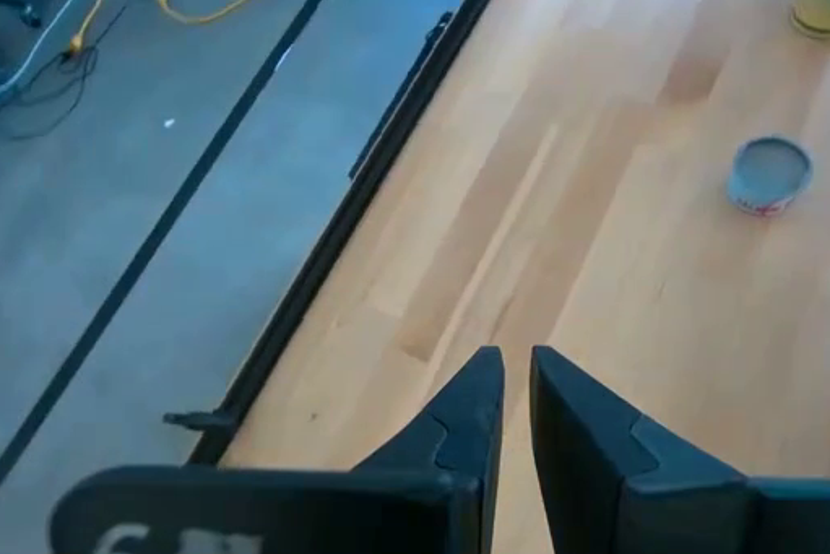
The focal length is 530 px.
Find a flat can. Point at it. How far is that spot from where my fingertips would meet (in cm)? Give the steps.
Where the fingertips would meet: at (512, 370), depth ≈ 11.0 cm
Flat can: at (769, 173), depth ≈ 46.8 cm
Ahead = object depth − fingertip depth = 46.8 − 11.0 = 35.8 cm
Right of the fingertips ≈ 26.3 cm
Down from the fingertips ≈ -11.4 cm
Straight-line distance = √(ahead² + right² + down²) = √(35.8² + 26.3² + (-11.4)²) = 45.9 cm
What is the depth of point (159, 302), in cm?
170.6
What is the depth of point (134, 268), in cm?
179.8
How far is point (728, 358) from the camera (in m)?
0.44
